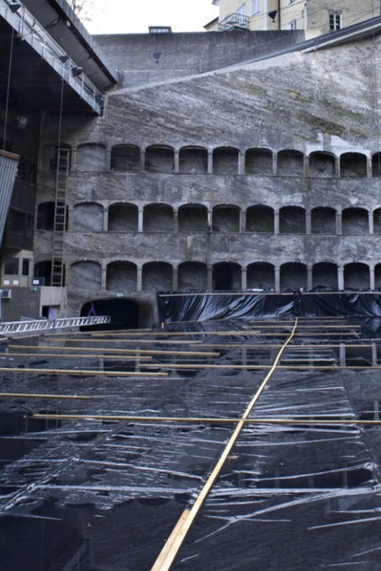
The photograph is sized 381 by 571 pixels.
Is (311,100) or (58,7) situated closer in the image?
(58,7)

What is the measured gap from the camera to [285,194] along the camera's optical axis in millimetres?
35144

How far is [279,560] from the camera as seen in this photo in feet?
11.3

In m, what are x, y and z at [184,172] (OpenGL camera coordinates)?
(-0.34, 6.04, -35.59)

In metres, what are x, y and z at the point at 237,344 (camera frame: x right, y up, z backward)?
(1.15, -1.39, -16.51)

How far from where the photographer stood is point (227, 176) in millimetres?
34882

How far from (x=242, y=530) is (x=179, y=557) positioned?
51 centimetres

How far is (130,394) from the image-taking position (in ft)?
28.5

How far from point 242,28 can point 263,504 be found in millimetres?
45867

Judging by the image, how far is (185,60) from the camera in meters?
40.0

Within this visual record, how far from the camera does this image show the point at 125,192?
34.8m

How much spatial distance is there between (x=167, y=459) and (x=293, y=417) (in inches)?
77.4

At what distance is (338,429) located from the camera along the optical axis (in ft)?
20.6

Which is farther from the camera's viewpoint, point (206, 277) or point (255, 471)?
point (206, 277)

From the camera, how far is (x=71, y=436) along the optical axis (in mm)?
6380

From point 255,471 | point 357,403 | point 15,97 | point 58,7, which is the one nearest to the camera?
point 255,471

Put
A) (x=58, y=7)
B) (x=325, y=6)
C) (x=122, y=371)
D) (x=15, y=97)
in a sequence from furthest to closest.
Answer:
1. (x=325, y=6)
2. (x=15, y=97)
3. (x=58, y=7)
4. (x=122, y=371)

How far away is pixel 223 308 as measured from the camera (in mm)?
29073

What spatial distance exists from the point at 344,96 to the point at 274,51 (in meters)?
6.51

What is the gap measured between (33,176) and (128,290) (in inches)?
299

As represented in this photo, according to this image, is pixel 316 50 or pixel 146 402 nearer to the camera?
pixel 146 402

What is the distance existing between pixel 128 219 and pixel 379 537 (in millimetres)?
33494

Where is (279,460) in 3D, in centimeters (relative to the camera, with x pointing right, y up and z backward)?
(68, -130, -532)
